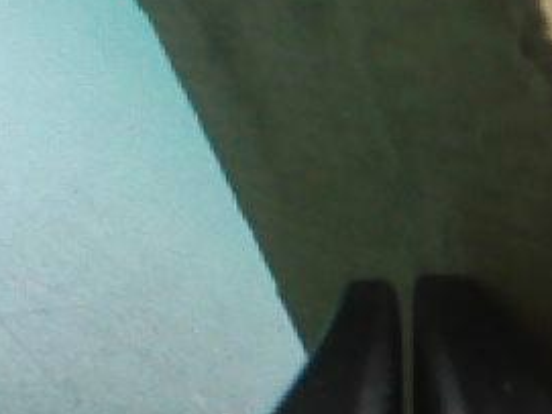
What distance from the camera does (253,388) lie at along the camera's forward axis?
448 mm

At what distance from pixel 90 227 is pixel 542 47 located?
38.9 centimetres

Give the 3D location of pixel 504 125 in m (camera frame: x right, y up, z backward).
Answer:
(0.022, 0.008, -0.096)

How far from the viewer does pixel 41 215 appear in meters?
0.452

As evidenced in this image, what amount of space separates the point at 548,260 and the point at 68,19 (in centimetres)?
48.4

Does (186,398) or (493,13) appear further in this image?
(186,398)

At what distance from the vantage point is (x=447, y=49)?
3.86 inches

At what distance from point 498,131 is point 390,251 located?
3.7cm

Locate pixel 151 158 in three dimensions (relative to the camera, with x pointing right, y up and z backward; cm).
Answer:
(-6.1, 2.5, -51.2)

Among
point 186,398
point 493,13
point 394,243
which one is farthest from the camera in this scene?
point 186,398

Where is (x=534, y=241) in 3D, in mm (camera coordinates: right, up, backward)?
(26, -4, -101)

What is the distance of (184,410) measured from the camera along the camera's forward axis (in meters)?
0.424

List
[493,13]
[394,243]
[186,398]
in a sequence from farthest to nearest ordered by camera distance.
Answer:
[186,398] → [394,243] → [493,13]

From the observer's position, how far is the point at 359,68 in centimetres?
11.5

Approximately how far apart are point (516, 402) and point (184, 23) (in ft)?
0.279

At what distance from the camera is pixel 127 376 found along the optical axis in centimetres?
42.0

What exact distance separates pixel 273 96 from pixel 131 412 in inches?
11.52

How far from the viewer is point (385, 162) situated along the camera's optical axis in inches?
4.73

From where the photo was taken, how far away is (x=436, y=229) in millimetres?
117

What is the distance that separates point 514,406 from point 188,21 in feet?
0.276

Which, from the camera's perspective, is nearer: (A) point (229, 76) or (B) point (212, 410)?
(A) point (229, 76)

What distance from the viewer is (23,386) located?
0.395 metres
